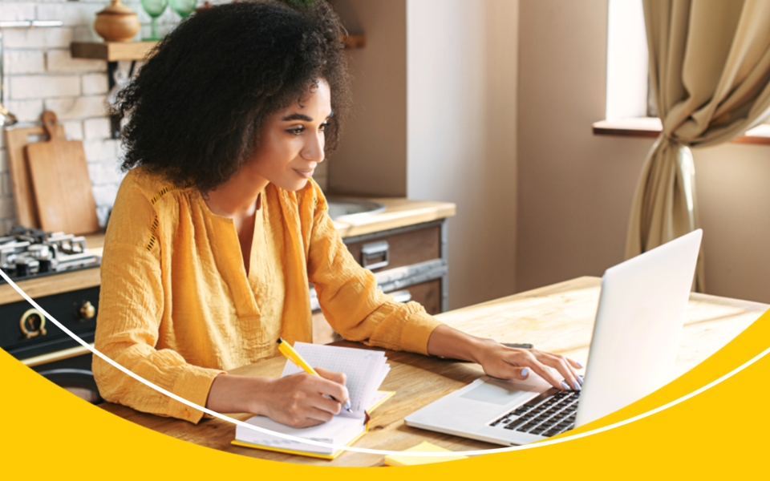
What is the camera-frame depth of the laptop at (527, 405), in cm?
98.9
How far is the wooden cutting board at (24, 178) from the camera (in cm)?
236.5
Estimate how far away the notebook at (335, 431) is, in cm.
108.9
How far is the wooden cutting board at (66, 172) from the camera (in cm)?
243.9
